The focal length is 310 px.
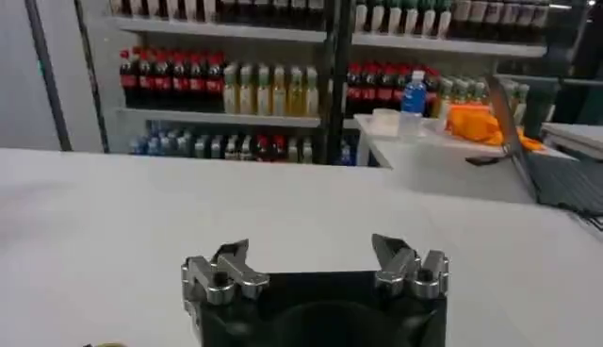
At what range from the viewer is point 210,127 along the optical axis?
63.63 inches

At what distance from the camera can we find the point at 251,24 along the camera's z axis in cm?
129.8

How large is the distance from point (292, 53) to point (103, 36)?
1.097m

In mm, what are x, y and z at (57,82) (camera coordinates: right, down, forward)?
(-1481, -578, 1840)

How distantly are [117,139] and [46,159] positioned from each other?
83.0 cm

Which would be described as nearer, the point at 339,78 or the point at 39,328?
the point at 39,328

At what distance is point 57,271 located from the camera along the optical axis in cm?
36.5

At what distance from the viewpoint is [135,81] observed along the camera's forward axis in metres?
1.327

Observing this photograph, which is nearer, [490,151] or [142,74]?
[490,151]

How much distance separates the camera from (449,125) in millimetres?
1064

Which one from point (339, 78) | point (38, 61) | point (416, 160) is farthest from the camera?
point (38, 61)

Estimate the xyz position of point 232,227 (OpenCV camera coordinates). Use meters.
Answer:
(-0.111, 0.073, 0.473)

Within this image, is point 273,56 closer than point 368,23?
No

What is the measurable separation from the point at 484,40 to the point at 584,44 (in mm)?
1390

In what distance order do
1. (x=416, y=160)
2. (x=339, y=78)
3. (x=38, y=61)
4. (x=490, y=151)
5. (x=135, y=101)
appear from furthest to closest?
(x=38, y=61)
(x=135, y=101)
(x=339, y=78)
(x=490, y=151)
(x=416, y=160)

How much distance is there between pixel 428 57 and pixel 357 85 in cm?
49.3

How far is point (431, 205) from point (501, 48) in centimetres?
118.0

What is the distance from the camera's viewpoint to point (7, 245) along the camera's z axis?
40.2 centimetres

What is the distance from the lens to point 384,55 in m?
1.555

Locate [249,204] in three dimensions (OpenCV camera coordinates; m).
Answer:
(-0.097, 0.042, 0.541)

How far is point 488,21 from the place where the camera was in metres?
1.324

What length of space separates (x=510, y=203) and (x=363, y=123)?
610mm

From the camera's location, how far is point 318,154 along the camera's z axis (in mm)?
1482
